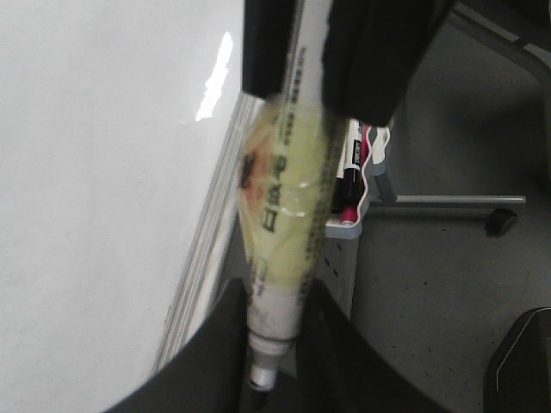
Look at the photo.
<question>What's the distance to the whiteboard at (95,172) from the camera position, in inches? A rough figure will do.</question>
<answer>About 9 inches from the camera.</answer>
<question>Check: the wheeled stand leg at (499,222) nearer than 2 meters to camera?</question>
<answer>Yes.</answer>
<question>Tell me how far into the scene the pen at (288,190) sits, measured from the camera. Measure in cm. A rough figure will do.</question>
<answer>The depth is 10 centimeters.</answer>
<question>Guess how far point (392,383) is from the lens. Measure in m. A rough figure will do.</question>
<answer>Maybe 0.07 meters.</answer>
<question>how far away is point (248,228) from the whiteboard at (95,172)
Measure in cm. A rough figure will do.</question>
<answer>About 14 centimeters apart.</answer>
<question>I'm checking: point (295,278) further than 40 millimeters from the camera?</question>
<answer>Yes.</answer>
